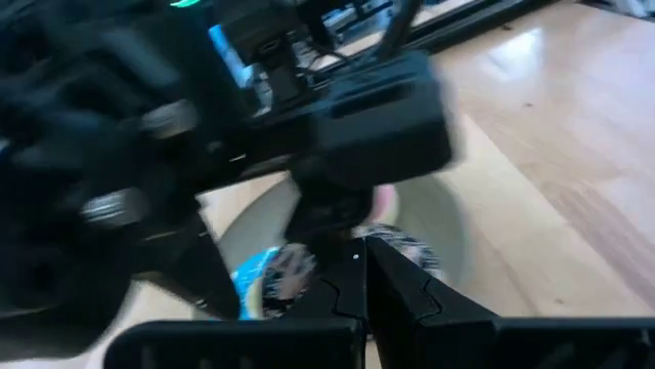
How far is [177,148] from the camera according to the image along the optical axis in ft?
0.327

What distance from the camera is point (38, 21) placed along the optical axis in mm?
84

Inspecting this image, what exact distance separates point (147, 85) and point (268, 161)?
0.043 m

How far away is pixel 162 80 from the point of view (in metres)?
0.093

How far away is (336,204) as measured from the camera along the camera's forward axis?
0.105 metres

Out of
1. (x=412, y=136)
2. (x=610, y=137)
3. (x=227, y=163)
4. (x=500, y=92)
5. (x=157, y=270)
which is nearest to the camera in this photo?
(x=412, y=136)

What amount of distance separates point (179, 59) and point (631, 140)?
284 millimetres

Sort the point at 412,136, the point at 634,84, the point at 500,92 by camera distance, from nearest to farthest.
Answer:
1. the point at 412,136
2. the point at 634,84
3. the point at 500,92

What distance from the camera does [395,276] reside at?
0.248 feet

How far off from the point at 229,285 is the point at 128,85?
118 mm

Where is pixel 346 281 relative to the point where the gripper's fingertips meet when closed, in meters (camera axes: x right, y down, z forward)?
(-0.007, 0.001, -0.037)

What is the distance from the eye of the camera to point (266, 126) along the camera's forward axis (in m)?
0.117

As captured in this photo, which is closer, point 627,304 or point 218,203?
point 627,304

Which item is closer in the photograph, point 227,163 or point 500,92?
point 227,163

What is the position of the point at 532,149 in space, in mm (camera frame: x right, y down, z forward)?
(158, -30, 257)

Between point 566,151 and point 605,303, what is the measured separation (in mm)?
121

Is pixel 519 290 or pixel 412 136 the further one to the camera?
pixel 519 290

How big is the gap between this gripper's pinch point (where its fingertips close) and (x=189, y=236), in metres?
0.095

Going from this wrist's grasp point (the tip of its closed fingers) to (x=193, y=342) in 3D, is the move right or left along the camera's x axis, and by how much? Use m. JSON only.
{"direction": "left", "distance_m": 0.025}

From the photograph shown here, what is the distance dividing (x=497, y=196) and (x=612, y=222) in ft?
0.216

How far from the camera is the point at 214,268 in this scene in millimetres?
171

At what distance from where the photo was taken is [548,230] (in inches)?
8.06

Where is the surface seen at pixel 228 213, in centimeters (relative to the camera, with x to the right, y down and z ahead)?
(-11.1, 2.8, 36.3)

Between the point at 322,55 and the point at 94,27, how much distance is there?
45.3 centimetres

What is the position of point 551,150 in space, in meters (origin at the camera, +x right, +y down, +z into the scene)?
(0.168, -0.029, 0.249)

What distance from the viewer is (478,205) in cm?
23.9

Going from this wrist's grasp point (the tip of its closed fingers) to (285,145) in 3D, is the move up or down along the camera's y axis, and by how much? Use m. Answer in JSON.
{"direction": "up", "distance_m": 0.034}
